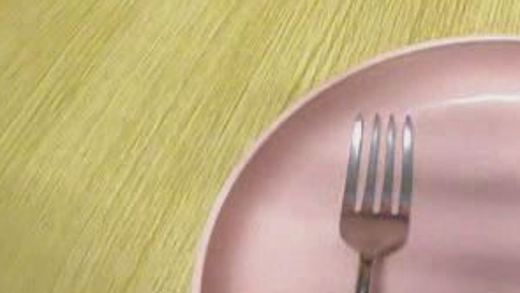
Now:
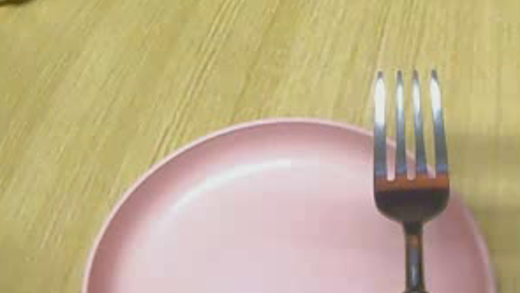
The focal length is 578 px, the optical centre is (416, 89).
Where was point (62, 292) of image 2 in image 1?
[134, 267]
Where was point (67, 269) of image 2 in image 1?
[146, 233]
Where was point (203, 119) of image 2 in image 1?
[367, 41]
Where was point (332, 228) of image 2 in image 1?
out of view
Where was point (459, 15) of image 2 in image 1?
out of view
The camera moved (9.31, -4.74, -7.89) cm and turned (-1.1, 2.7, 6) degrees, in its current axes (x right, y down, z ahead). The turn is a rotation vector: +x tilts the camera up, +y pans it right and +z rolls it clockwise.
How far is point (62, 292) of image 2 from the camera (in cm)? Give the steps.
Same point in image 1: (134, 267)
Lens distortion: too large to triangulate
Depth by eye ≈ 25.5 cm
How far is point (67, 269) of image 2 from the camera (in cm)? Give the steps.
Same point in image 1: (146, 233)
Lens distortion: too large to triangulate
Depth by eye ≈ 26.5 cm
